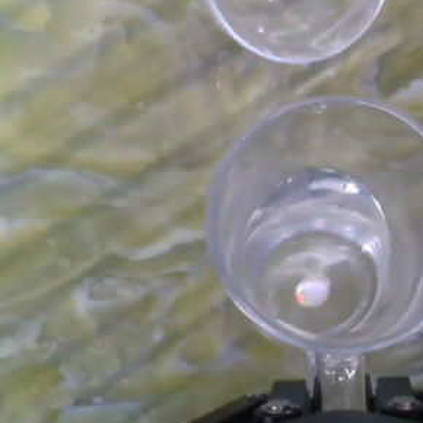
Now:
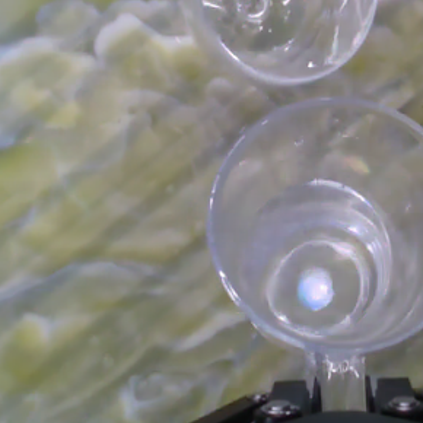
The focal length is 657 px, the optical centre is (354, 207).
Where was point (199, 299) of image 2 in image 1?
[158, 215]
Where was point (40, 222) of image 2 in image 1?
[1, 125]
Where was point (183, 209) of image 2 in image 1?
[151, 127]
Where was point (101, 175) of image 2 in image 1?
[69, 85]
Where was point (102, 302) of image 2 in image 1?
[61, 208]
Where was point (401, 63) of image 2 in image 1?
[394, 6]
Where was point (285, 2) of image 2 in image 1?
out of view
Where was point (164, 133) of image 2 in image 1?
[139, 49]
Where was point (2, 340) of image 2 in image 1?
out of view
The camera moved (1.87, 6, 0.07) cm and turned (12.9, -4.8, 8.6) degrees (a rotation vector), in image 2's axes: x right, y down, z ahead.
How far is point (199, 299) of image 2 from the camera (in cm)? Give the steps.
Match in image 1: (158, 215)
Lens distortion: small
Without the rotation = (158, 215) rotated by (-12.9, 4.8, -8.6) degrees = (226, 390)
Shift in y = 390 − 299 = 91 px
Pixels from centre = 390 − 207 = 183 px
Depth = (focal length × move down − pixels from centre × move ahead) / shift = (657 × 6 − 183 × 0.07) / 91 = (3942 − 12.81) / 91 = 3929.19 / 91 = 43.2 cm
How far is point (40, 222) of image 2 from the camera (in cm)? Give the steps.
Match in image 1: (1, 125)
Lens distortion: small
Without the rotation = (1, 125) rotated by (-12.9, 4.8, -8.6) degrees = (70, 321)
Shift in y = 321 − 222 = 99 px
Pixels from centre = 321 − 207 = 114 px
Depth = (focal length × move down − pixels from centre × move ahead) / shift = (657 × 6 − 114 × 0.07) / 99 = (3942 − 7.98) / 99 = 3934.02 / 99 = 39.7 cm
